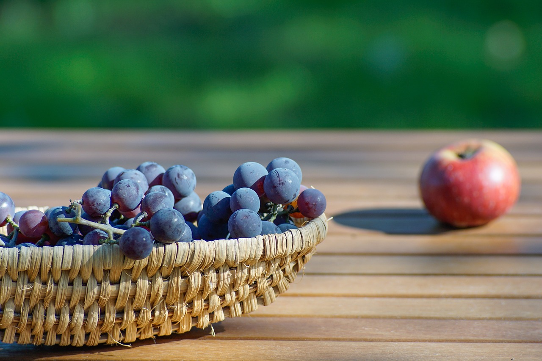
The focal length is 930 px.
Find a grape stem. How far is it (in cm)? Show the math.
Pixel: (94, 224)
Edge pixels: (58, 217), (125, 231)
Size in pixels = sqrt((125 - 58)**2 + (231 - 217)**2) = 68 px
Physical size ~ 3.3 cm
Depth = focal length * physical size / size in pixels = 930 * 3.3 / 68 = 45.1 cm
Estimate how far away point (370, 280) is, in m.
0.585
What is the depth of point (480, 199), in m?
0.679
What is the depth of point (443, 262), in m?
0.618
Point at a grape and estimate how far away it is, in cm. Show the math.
Pixel: (281, 186)
Edge pixels: (269, 172), (294, 199)
Size in pixels = sqrt((294 - 269)**2 + (199 - 172)**2) = 37 px
Physical size ~ 2.0 cm
Depth = focal length * physical size / size in pixels = 930 * 2.0 / 37 = 50.3 cm
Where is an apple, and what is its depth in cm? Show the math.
Pixel: (470, 183)
Edge pixels: (420, 193), (518, 172)
Size in pixels = sqrt((518 - 420)**2 + (193 - 172)**2) = 100 px
Physical size ~ 7.5 cm
Depth = focal length * physical size / size in pixels = 930 * 7.5 / 100 = 69.8 cm
